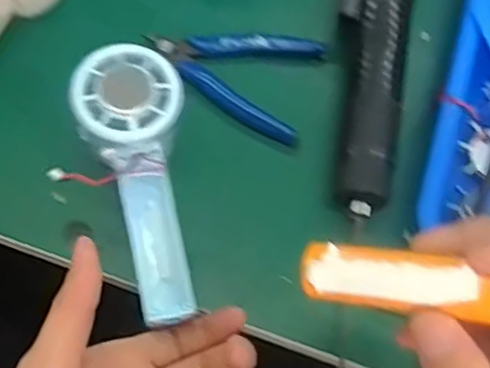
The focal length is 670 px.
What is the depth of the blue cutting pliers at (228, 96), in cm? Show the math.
Edges: (144, 35), (296, 143)
Physical size across the view ≈ 12.1 cm
Size in pixels = √((296 − 144)² + (143 − 35)²) = 186 px
Distance = focal length × physical size / size in pixels = 670 × 12.1 / 186 = 43.6 cm
